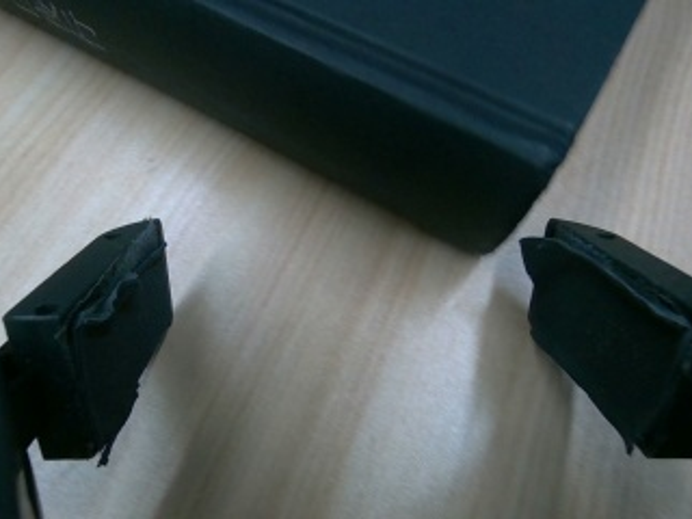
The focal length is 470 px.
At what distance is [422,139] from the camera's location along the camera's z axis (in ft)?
0.292

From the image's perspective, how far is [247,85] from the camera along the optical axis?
10.2 cm

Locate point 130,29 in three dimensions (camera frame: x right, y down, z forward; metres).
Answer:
(-0.051, -0.055, 0.107)

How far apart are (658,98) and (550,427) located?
97mm

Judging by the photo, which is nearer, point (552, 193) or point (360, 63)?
point (360, 63)

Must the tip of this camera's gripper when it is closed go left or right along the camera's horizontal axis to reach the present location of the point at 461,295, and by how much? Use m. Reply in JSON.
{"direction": "right", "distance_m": 0.022}

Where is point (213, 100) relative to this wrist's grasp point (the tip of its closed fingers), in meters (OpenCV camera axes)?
(-0.036, -0.046, 0.000)

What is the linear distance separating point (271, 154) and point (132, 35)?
0.142ft

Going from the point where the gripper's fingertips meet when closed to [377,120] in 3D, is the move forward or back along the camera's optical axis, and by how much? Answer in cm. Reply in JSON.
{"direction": "back", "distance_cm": 2.2}

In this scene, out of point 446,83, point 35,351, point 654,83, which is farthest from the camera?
point 654,83

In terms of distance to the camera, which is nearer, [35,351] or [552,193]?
[35,351]

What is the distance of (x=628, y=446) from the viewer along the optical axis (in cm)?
7.2

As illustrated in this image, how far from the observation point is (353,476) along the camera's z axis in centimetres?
8.8

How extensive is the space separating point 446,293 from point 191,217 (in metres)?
0.061

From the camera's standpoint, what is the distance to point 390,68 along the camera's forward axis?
8.7cm

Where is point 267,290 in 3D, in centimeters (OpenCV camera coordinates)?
(-1.7, 0.7, 10.2)

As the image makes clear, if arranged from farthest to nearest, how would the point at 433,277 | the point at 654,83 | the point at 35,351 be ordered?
the point at 654,83
the point at 433,277
the point at 35,351

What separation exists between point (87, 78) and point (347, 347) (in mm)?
103

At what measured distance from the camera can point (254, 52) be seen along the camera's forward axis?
0.307ft

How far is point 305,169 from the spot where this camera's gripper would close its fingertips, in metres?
0.032

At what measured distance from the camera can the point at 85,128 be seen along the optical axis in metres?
0.118

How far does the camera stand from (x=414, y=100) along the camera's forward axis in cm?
8.4

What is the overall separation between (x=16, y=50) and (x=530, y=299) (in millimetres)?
154

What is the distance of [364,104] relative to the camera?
89 mm

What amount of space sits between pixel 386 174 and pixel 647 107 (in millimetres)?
82

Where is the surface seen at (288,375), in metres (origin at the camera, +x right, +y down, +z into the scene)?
(-0.012, 0.024, 0.095)

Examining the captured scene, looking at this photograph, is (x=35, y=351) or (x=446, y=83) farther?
(x=446, y=83)
